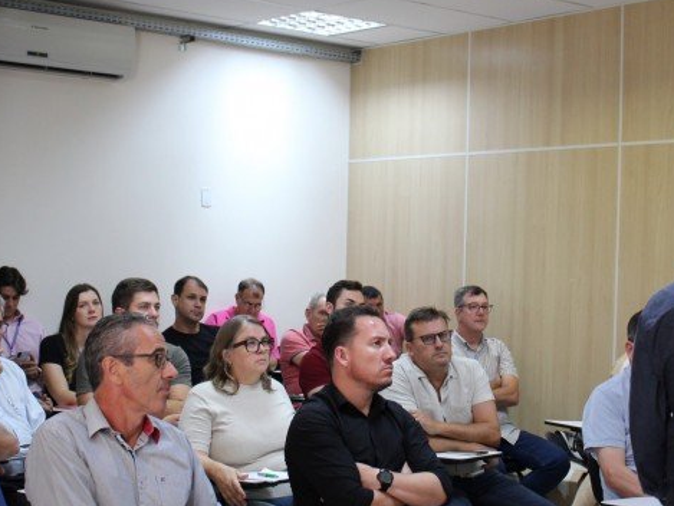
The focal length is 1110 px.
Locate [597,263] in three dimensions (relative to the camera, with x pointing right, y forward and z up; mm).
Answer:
(1730, 7301, -72)

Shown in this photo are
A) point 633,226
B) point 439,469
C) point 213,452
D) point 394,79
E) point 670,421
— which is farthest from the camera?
point 394,79

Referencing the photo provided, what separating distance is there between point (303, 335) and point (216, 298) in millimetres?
964

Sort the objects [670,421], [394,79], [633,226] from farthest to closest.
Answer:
1. [394,79]
2. [633,226]
3. [670,421]

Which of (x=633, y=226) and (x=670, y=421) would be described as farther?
(x=633, y=226)

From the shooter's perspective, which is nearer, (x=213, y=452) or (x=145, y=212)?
(x=213, y=452)

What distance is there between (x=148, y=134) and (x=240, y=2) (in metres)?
1.29

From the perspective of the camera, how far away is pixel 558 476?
6.30 meters

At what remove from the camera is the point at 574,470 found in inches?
268

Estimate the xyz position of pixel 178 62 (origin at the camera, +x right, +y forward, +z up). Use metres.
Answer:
(-1.19, 8.33, 1.43)

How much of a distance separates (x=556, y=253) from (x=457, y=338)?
107 cm

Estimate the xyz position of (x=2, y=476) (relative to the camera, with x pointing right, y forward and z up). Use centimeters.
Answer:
(-131, 437, -87)

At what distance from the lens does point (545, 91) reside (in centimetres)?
771

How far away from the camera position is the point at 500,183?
803 centimetres

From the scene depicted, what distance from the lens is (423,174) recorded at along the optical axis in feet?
28.5

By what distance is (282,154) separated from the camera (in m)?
8.91

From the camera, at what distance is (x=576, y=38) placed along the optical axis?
747 centimetres

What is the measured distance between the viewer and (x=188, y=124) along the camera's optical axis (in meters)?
8.41

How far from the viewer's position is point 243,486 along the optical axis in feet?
14.0

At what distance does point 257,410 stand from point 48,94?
153 inches

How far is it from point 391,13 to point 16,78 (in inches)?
103

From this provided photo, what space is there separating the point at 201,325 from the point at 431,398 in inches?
89.3

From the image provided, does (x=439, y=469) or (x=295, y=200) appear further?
(x=295, y=200)
